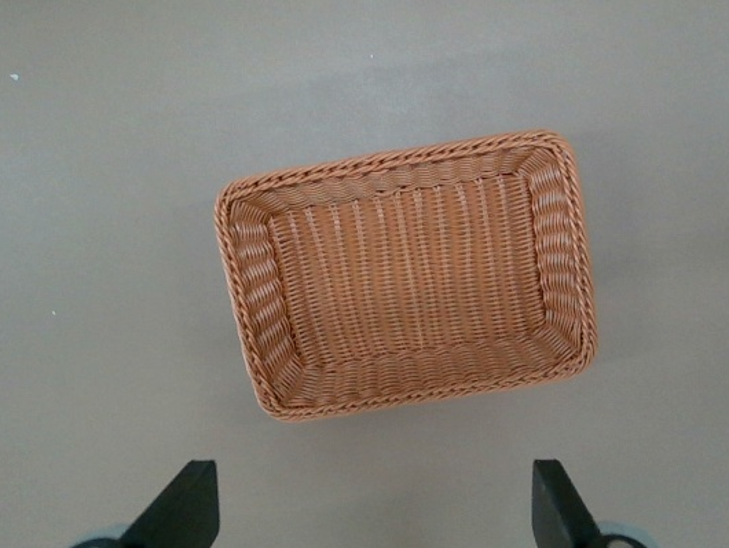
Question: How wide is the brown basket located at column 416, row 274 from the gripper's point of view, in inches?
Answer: Close to 9.5 in.

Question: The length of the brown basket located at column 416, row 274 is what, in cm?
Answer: around 33.9 cm

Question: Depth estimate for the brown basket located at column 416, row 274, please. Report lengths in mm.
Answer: I'd estimate 564 mm.

